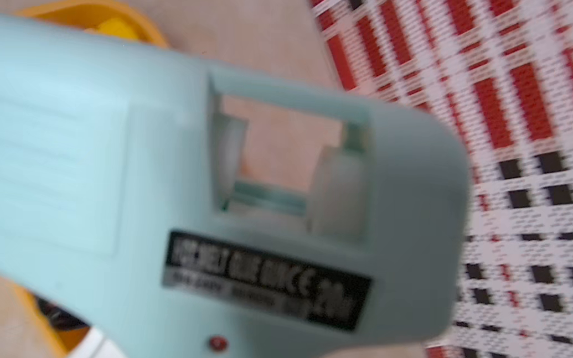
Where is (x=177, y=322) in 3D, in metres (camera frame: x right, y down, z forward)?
(-0.018, 0.022, 0.058)

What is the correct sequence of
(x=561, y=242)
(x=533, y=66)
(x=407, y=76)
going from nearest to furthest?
(x=533, y=66)
(x=561, y=242)
(x=407, y=76)

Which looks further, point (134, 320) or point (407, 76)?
point (407, 76)

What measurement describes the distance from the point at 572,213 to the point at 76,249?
45.3cm

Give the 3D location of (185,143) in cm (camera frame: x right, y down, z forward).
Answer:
(-1.5, -0.5, 5.4)

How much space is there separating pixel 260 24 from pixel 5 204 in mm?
429

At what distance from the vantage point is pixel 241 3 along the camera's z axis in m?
0.435

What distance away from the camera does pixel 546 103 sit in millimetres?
389

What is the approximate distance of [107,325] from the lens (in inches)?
2.28

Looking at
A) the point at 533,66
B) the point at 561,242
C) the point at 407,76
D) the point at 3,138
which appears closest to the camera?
the point at 3,138

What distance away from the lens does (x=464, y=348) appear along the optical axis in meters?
0.507

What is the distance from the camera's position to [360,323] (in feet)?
0.200

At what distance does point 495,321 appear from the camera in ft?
1.556

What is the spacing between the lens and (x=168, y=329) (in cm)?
5.8

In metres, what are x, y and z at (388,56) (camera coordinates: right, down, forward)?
(0.112, -0.130, 0.471)

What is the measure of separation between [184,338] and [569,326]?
1.597ft

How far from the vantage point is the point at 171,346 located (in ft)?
0.194

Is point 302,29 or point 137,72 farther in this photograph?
point 302,29

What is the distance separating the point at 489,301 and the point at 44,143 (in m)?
0.519

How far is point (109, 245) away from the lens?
0.055m

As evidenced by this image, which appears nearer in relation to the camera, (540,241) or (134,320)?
(134,320)

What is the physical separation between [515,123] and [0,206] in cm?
44.5
